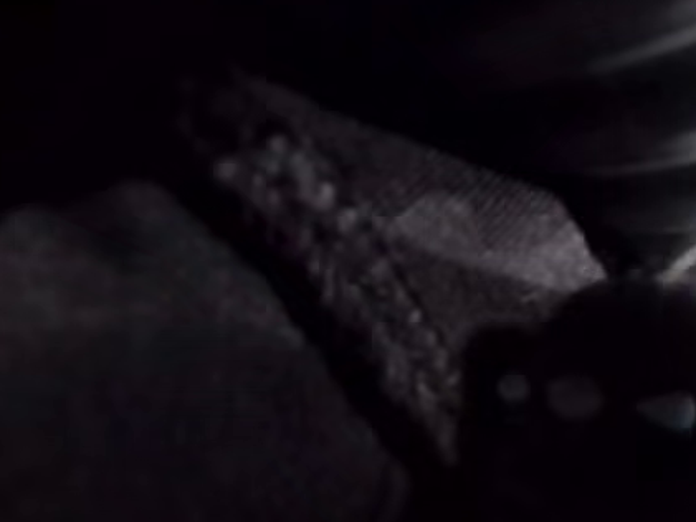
Tell me how far it is between the surface at x=490, y=52 and the surface at x=386, y=212. I need it in centimetres.
Answer:
about 2.5cm
The surface at x=387, y=309 from the surface at x=473, y=326, distance? I need it in centimetres.
Answer:
about 1.2cm
From the camera, how far is the surface at x=386, y=212? I need it in centimetres.
Answer:
about 6.6cm
The surface at x=510, y=80 from the surface at x=159, y=289, distance? I need it in centimetres.
Answer:
about 5.0cm
What distance is the surface at x=159, y=289 from the camera at? I need it in centimetres.
Answer:
about 6.2cm
Depth to the surface at x=510, y=80, please. I need it in centimetres.
Answer:
about 6.4cm
